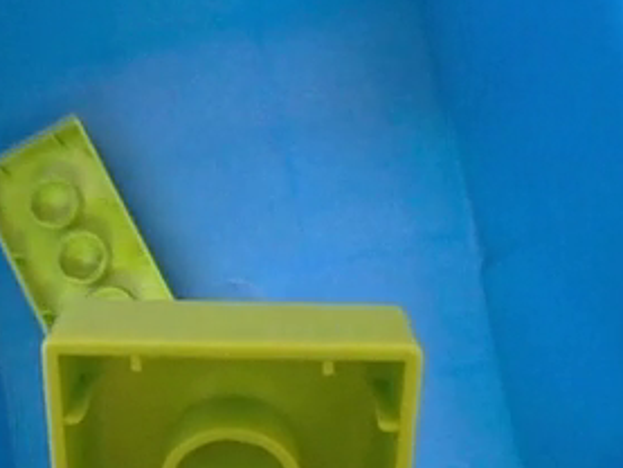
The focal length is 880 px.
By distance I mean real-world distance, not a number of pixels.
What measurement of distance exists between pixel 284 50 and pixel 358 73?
2.0 centimetres

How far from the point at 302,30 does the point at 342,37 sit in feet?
0.035

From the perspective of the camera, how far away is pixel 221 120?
0.231m

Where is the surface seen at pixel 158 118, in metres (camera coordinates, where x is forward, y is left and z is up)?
(0.231, 0.041, 0.030)

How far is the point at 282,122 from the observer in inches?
9.11

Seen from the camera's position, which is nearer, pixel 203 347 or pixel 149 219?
pixel 203 347

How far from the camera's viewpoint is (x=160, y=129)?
0.231m

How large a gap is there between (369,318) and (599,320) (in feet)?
0.267

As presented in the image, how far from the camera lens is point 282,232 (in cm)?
22.7

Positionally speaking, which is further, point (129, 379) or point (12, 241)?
point (12, 241)

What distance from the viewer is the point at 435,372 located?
8.70 inches

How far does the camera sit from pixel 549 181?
16.5 centimetres

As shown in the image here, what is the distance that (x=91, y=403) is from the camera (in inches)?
3.12

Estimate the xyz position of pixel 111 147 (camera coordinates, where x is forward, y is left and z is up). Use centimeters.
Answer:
(23.0, 5.3, 2.3)

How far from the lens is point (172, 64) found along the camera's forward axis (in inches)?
9.20

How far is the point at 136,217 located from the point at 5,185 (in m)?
0.034

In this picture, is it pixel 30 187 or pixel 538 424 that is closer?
pixel 538 424

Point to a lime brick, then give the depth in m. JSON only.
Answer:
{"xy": [59, 232], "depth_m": 0.217}
